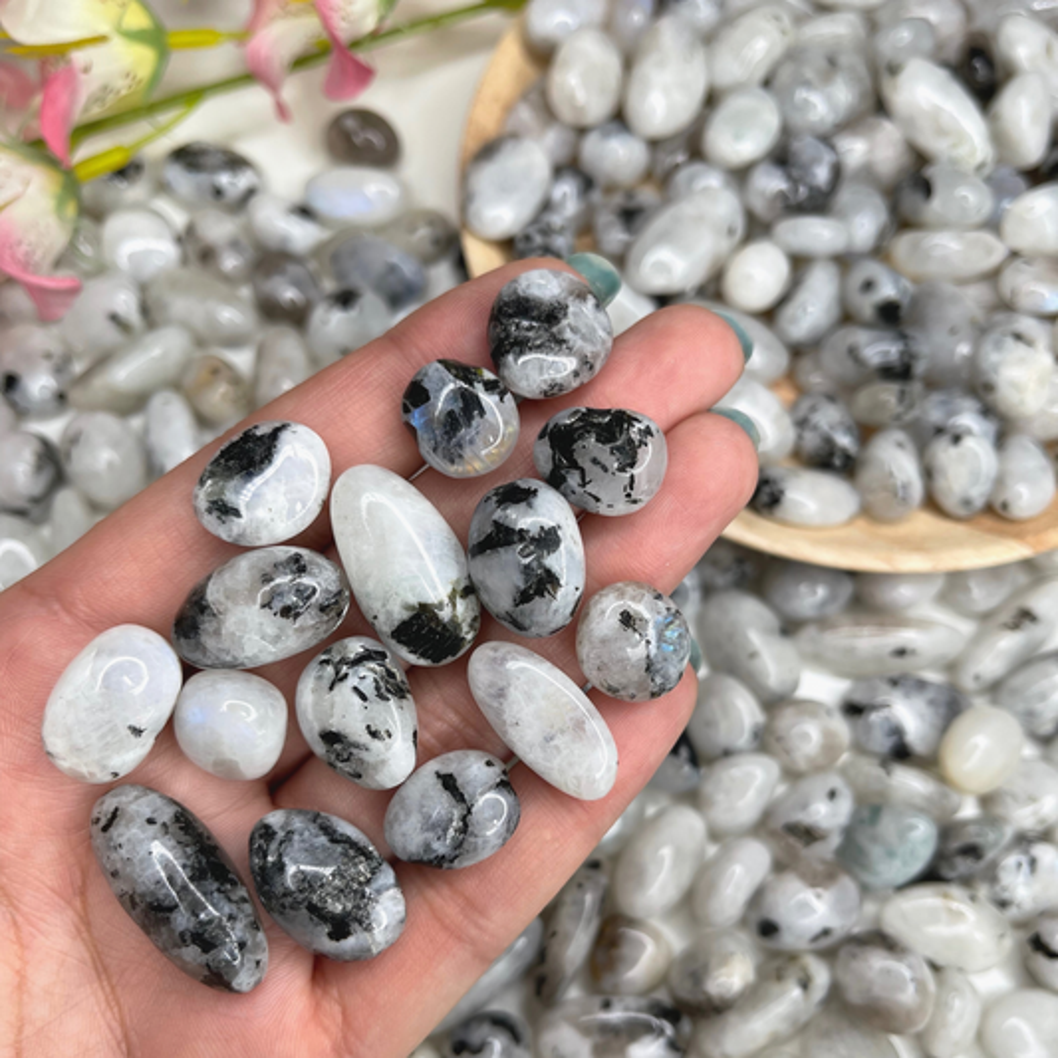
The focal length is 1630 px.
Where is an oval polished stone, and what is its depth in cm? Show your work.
Location: (179, 888)
Edge pixels: (108, 793), (255, 987)
Size in the image = sqrt((255 - 108)**2 + (987 - 793)**2) = 243 px
Real size ~ 3.3 cm
Distance = focal length * real size / size in the image = 1630 * 3.3 / 243 = 22.1 cm
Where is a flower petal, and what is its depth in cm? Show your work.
Location: (60, 108)
Edge pixels: (56, 155), (66, 64)
Size in the image = sqrt((66 - 56)**2 + (155 - 64)**2) = 92 px
Real size ~ 1.5 cm
Distance = focal length * real size / size in the image = 1630 * 1.5 / 92 = 26.6 cm
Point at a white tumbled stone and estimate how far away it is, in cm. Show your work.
Location: (112, 703)
Edge pixels: (66, 773), (157, 634)
Size in the image = sqrt((157 - 66)**2 + (773 - 634)**2) = 166 px
Real size ~ 2.3 cm
Distance = focal length * real size / size in the image = 1630 * 2.3 / 166 = 22.6 cm
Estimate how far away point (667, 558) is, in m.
0.25
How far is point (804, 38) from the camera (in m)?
0.33
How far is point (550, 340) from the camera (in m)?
0.24
